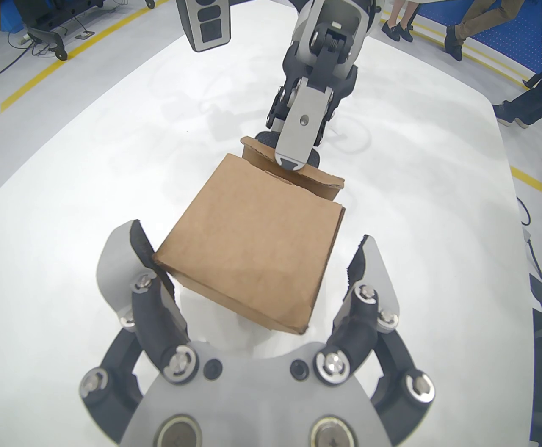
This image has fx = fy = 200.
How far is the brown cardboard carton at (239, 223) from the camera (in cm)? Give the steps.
Physical span: about 8.0 cm
Endpoints: (191, 202), (326, 263)
Span in pixels = sqrt((326 - 191)^2 + (263 - 202)^2) = 148 px
Distance from the camera = focal length * physical span / span in pixels = 200 * 8.0 / 148 = 10.8 cm
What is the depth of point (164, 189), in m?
0.205
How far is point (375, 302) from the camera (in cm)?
7.9
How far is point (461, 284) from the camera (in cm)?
20.2
